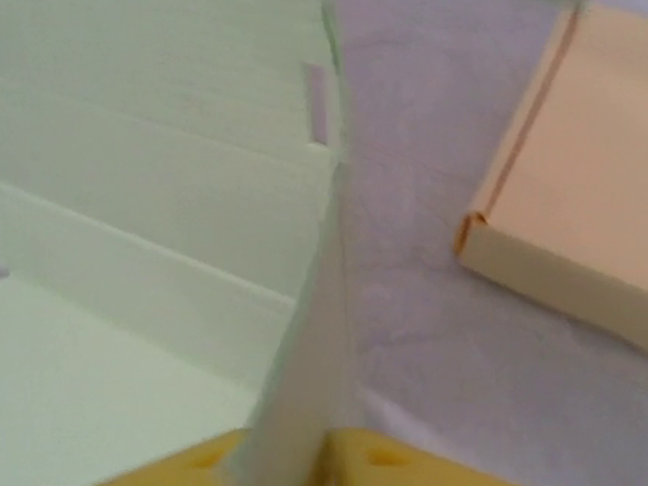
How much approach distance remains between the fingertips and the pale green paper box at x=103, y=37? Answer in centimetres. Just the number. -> 8.0
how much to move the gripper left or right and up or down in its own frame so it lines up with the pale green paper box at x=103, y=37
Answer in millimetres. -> left 46 and up 52
